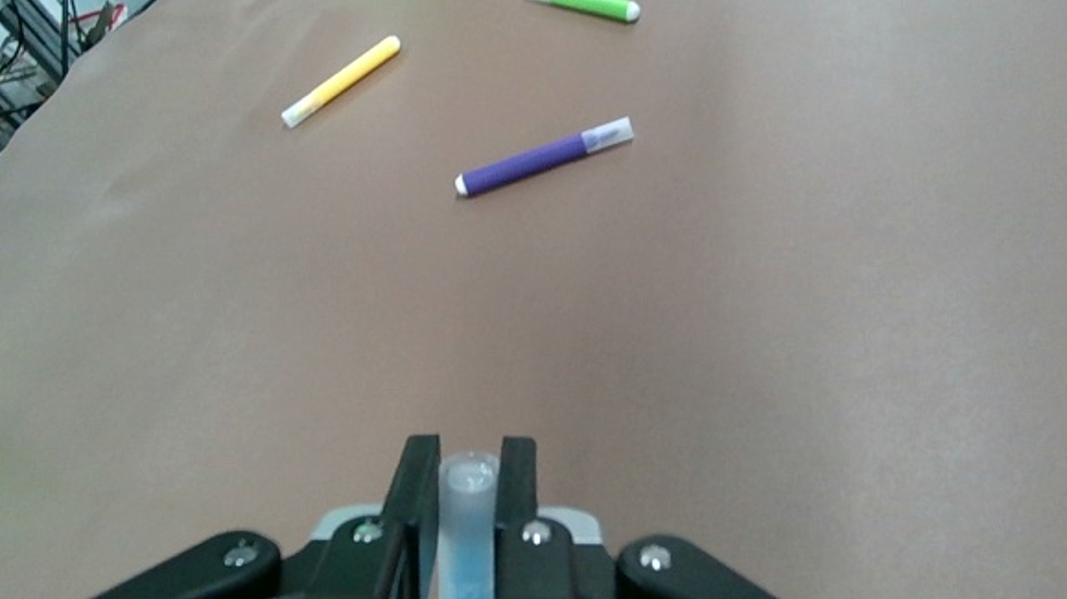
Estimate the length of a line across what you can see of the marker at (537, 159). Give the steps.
Actual span ≈ 13.2 cm
Edges: (456, 188), (631, 127)
Span in the image = √((631 - 456)² + (188 - 127)²) = 185 px
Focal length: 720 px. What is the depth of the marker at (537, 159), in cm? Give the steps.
Depth = focal length × actual span / span in the image = 720 × 13.2 / 185 = 51.4 cm
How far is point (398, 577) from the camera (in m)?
0.11
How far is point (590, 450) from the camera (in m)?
0.36
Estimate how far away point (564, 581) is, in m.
0.10
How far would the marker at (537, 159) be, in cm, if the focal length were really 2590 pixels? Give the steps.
Depth = focal length × actual span / span in the image = 2590 × 13.2 / 185 = 184.8 cm
